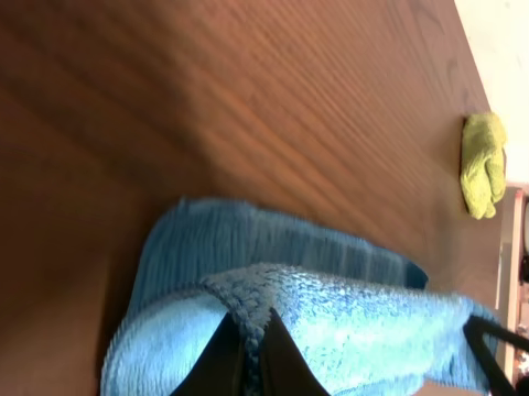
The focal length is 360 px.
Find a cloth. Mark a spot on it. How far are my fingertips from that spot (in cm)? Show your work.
Where the fingertips would meet: pixel (243, 325), depth: about 9.5 cm
Cloth: pixel (484, 138), depth: about 46.7 cm
Ahead = object depth - fingertip depth = 46.7 - 9.5 = 37.2 cm
Right of the fingertips: about 31.3 cm
Down from the fingertips: about -11.4 cm
Total distance = sqrt(ahead^2 + right^2 + down^2) = sqrt(37.2^2 + 31.3^2 + (-11.4)^2) = 49.9 cm
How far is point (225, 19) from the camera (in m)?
0.157
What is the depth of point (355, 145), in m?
0.254
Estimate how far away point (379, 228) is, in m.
0.292
